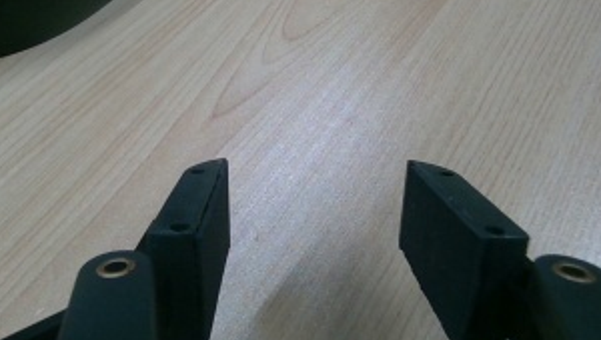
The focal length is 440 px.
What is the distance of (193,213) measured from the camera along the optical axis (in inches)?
3.03

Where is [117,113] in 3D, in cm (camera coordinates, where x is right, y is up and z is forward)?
(-7.2, 2.2, 16.6)

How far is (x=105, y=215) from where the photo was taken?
0.464 feet

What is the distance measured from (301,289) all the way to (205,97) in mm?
84

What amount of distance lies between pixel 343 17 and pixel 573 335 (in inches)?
6.04

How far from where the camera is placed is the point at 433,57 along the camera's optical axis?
16.5 cm

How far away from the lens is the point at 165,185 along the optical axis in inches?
5.73

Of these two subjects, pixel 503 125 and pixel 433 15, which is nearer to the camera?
pixel 503 125

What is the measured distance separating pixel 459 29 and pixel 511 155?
0.059 meters

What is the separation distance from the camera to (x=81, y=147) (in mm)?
158

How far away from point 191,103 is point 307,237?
0.236 ft

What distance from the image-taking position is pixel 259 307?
4.76 inches

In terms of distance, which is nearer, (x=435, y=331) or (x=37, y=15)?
(x=435, y=331)

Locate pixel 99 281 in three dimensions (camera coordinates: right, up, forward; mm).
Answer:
(-30, -17, 63)

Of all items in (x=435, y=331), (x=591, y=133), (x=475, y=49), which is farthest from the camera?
(x=475, y=49)

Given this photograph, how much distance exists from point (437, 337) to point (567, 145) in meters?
0.075

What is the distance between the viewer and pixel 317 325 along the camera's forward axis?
117 millimetres

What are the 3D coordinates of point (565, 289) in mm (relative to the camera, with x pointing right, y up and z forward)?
(37, -17, 63)

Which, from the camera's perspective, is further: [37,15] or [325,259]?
[37,15]

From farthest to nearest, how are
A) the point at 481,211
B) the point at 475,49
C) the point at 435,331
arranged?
the point at 475,49 → the point at 435,331 → the point at 481,211

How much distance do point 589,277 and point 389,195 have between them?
7.2 centimetres

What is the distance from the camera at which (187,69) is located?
17.5 cm

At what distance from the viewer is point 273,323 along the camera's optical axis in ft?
0.388
